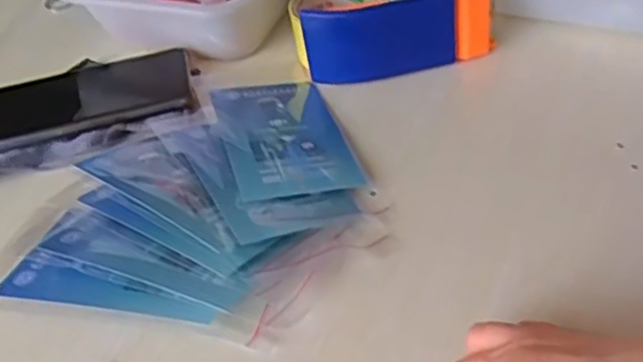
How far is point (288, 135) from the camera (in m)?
0.458
